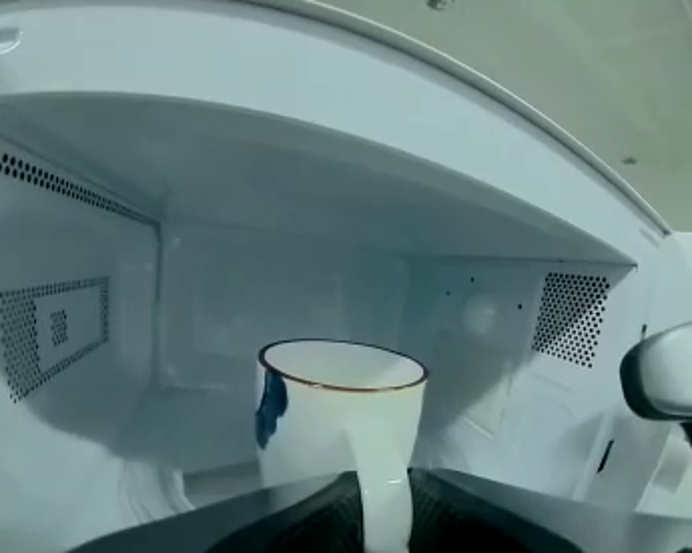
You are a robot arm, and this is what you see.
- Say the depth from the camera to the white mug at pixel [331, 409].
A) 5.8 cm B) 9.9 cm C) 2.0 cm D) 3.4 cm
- B
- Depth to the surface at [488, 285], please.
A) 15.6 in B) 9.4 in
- B
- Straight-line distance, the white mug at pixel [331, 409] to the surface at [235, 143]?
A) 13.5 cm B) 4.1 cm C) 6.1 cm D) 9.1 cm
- D
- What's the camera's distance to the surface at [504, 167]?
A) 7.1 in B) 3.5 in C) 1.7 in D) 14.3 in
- B
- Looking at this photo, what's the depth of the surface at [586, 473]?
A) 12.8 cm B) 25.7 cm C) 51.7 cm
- A
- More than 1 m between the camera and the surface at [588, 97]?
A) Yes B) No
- A
